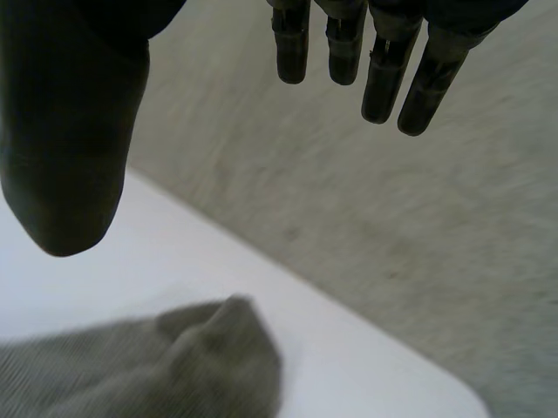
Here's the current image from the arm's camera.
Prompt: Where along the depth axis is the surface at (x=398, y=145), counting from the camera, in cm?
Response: 58.5 cm.

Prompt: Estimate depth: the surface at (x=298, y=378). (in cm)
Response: 47.1 cm.

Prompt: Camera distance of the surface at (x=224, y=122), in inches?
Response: 26.5 in.

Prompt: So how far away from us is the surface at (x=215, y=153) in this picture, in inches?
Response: 27.2 in.

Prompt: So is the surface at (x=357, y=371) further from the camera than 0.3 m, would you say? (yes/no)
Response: Yes.

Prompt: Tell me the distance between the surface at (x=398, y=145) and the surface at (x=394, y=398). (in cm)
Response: 39.9 cm.

